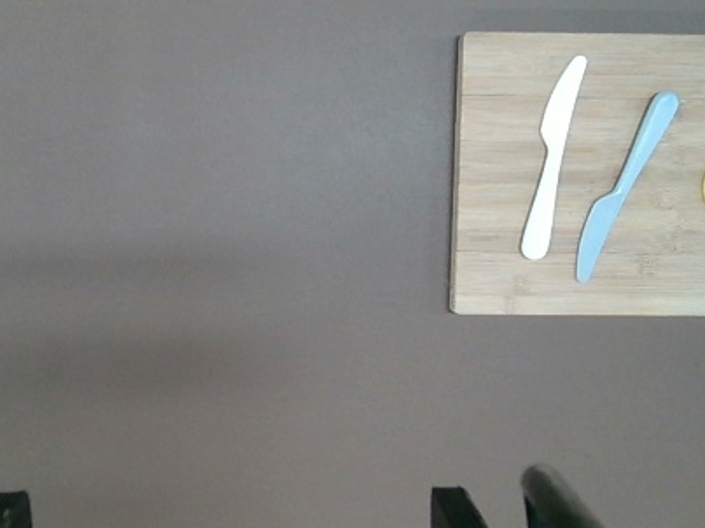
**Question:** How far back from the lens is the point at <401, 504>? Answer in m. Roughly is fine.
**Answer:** Somewhere near 0.63 m.

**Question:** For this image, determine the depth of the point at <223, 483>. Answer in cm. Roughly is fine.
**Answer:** I'd say 60 cm.

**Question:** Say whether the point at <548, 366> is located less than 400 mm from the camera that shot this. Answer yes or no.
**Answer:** No.

